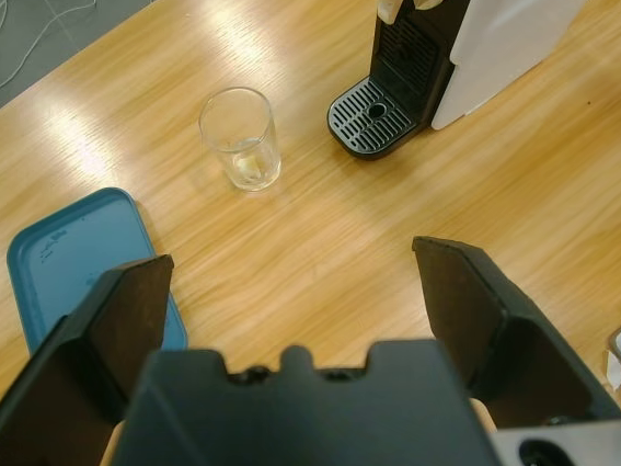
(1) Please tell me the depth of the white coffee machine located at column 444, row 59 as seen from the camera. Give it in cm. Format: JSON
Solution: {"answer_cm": 27.1}
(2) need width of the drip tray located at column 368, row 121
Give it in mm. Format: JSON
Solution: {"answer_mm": 78}
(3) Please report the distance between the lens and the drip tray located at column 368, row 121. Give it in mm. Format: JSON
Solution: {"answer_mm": 359}
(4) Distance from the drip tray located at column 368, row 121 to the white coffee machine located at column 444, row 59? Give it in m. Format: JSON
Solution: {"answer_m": 0.099}
